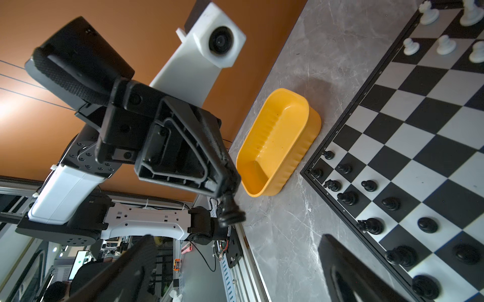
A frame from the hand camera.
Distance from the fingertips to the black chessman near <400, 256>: 23.0 centimetres.
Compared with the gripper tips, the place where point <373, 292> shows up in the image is lower.
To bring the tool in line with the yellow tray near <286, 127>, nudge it right.
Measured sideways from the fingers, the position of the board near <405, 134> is 23.5 centimetres to the right.
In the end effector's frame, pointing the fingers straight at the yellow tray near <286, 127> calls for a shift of 13.9 centimetres to the right and 7.5 centimetres down.
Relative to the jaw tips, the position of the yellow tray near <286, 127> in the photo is higher.
